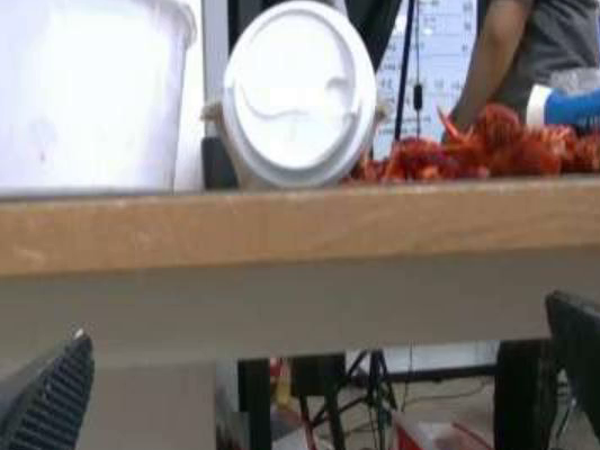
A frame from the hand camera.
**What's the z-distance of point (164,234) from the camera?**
20.8 cm

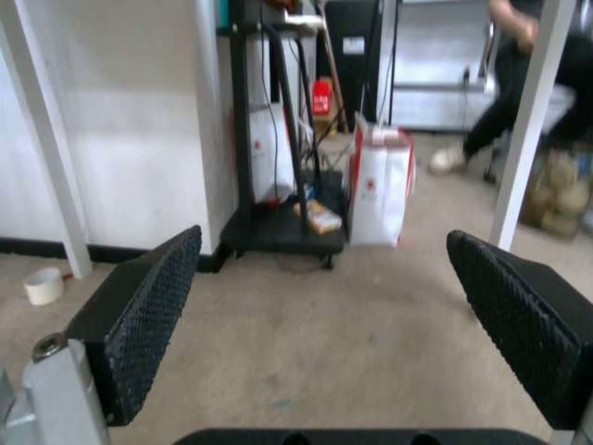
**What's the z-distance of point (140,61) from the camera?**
80.6 cm

